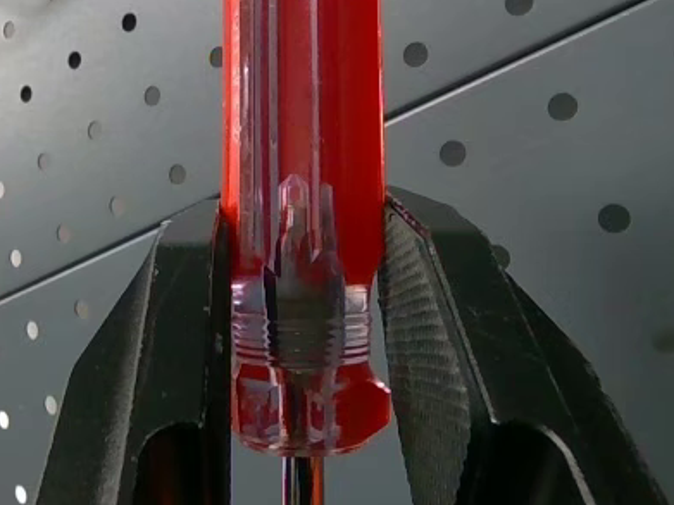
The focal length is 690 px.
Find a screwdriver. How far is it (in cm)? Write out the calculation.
Pixel: (302, 197)
Edge pixels: (222, 196), (383, 192)
Span in the image = √((383 - 222)² + (196 - 192)²) = 161 px
True span ≈ 2.3 cm
Distance = focal length × true span / span in the image = 690 × 2.3 / 161 = 9.9 cm
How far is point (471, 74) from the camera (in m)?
0.14
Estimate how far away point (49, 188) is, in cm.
20.8
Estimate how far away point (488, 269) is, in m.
0.07
